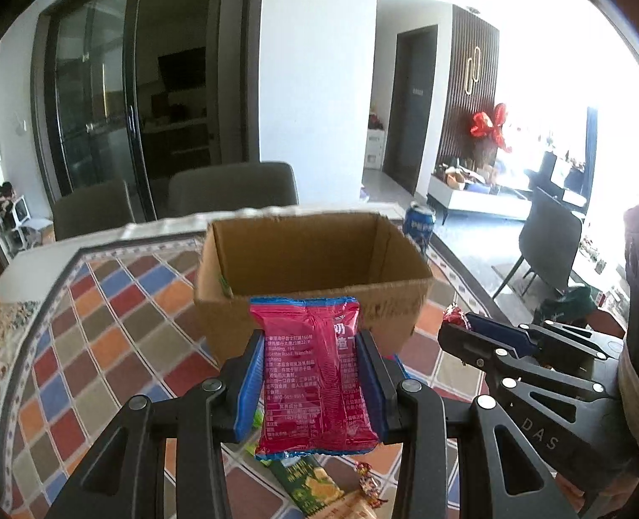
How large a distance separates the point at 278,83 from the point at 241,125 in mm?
313

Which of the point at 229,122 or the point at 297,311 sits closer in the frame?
the point at 297,311

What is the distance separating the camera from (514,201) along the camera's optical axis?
2.239m

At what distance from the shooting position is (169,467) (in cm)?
17.6

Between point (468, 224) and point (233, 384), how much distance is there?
2.742 metres

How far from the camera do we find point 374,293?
0.732 ft

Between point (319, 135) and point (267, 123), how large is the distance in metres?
0.283

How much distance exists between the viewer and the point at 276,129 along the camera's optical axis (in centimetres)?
119.4

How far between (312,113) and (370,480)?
139.9 centimetres

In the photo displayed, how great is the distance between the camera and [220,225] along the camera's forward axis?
0.305 m

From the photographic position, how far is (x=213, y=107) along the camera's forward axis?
4.071ft

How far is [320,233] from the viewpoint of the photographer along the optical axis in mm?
342

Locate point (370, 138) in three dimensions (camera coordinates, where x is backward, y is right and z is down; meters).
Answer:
(-3.191, 0.693, -1.650)

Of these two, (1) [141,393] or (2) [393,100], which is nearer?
(1) [141,393]

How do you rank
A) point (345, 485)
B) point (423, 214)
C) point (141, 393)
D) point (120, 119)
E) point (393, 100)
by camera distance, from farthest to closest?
point (393, 100), point (120, 119), point (423, 214), point (141, 393), point (345, 485)

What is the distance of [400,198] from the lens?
8.870 feet

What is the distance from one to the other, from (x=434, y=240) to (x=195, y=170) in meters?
0.650

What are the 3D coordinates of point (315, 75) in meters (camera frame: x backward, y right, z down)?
(-1.062, -0.011, -0.926)

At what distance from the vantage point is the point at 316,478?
7.37 inches

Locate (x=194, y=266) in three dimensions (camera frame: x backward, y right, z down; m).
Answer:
(-0.457, -0.240, 0.012)

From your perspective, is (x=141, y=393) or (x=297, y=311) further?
(x=141, y=393)

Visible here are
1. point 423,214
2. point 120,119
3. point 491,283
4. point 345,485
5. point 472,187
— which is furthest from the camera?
point 472,187

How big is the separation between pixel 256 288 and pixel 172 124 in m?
3.168
